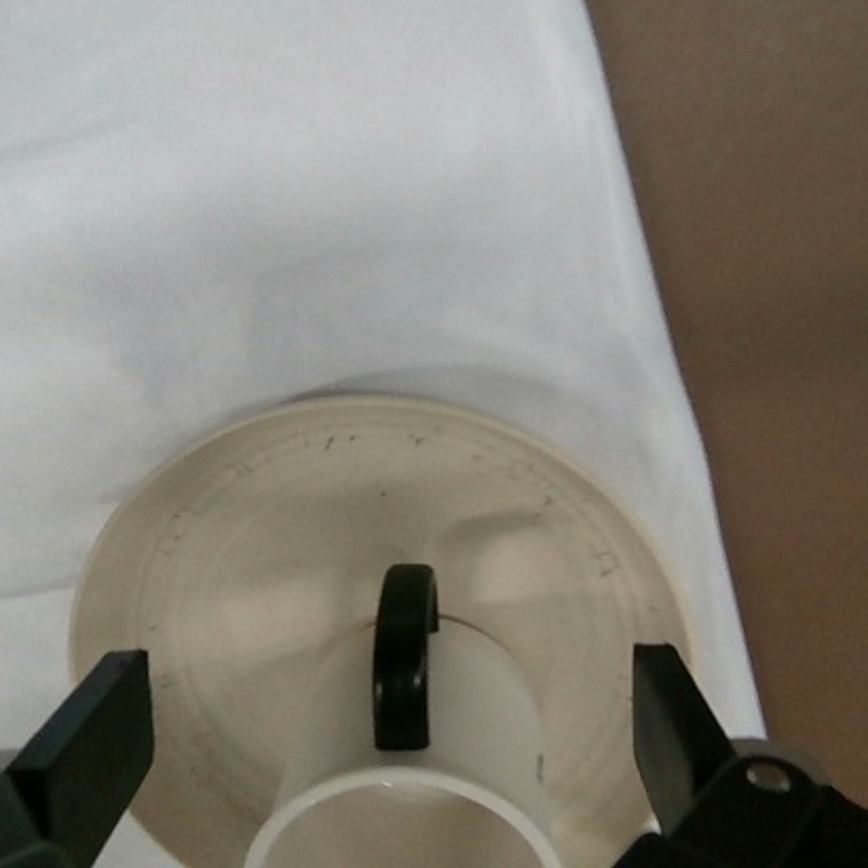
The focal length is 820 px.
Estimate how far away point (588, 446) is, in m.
0.290
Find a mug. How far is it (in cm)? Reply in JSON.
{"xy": [463, 755], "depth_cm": 23.7}
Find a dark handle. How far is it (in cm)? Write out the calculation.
Location: (402, 655)
Endpoints: (397, 749), (411, 564)
Span in the image = √((411 - 397)² + (749 - 564)²) = 186 px
Actual span ≈ 5.7 cm
Depth = focal length · actual span / span in the image = 820 · 5.7 / 186 = 25.1 cm
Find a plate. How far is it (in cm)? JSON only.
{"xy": [252, 552], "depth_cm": 30.3}
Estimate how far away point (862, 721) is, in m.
0.322
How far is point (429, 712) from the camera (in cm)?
24.9
